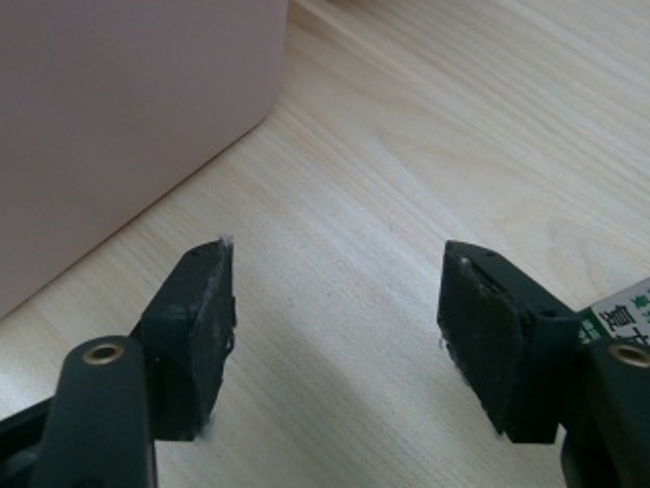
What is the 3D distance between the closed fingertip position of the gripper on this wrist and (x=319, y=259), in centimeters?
4.2

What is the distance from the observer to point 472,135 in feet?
0.623

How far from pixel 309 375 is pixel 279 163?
80mm

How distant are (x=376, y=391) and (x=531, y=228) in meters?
0.088

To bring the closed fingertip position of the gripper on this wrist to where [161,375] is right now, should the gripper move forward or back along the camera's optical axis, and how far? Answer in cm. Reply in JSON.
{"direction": "back", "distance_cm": 4.3}

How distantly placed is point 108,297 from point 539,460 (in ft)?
0.468

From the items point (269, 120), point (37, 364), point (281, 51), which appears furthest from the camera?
point (269, 120)

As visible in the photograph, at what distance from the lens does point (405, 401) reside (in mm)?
138

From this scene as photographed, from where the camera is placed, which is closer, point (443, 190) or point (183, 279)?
point (183, 279)

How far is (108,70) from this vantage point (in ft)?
0.337

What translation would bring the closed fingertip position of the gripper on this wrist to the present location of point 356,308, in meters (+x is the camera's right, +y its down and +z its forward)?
(0.009, 0.015, 0.036)

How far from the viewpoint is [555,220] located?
17.6 centimetres

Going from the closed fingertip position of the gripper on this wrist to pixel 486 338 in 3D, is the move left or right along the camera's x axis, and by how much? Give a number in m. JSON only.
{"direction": "right", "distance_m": 0.027}

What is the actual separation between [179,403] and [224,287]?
0.088 feet

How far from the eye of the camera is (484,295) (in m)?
0.082

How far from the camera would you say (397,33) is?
8.31 inches

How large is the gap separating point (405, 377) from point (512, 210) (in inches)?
3.16

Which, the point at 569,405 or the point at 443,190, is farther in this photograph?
the point at 443,190

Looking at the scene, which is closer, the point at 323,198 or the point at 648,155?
the point at 323,198

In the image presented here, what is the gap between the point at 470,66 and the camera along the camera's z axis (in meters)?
0.208

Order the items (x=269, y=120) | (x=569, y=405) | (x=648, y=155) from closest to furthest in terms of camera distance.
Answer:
(x=569, y=405) < (x=269, y=120) < (x=648, y=155)

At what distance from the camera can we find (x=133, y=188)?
0.453 ft

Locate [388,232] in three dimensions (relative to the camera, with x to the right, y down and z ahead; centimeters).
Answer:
(2.3, -0.4, 16.3)

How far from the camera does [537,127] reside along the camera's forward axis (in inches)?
7.75

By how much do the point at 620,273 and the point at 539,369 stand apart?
0.408 ft

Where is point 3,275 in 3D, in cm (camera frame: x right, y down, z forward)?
(-9.0, 0.9, 11.7)

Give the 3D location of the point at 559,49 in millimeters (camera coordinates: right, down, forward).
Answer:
(115, -95, 222)
